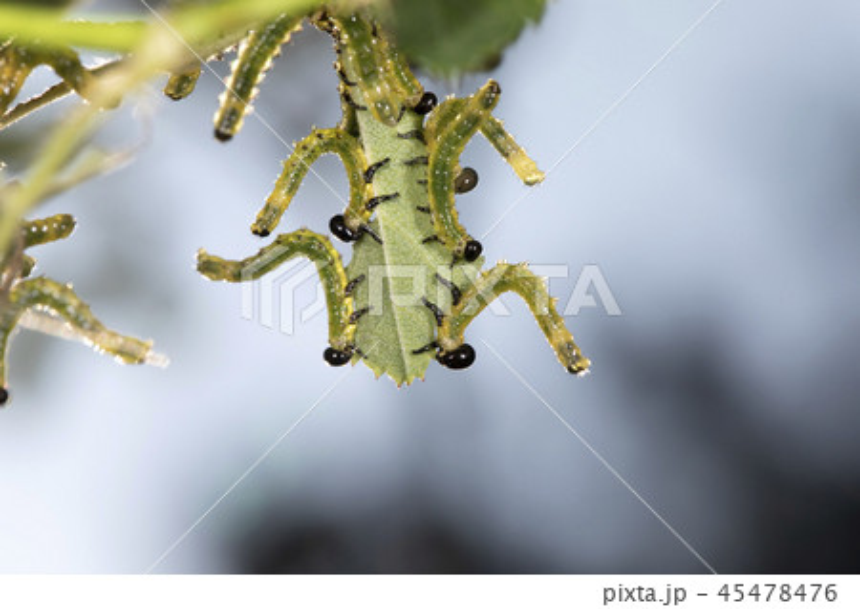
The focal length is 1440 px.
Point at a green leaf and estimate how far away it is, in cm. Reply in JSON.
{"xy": [400, 260], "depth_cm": 11.6}
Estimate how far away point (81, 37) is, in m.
0.088
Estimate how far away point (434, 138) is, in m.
0.114
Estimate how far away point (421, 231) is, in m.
0.115
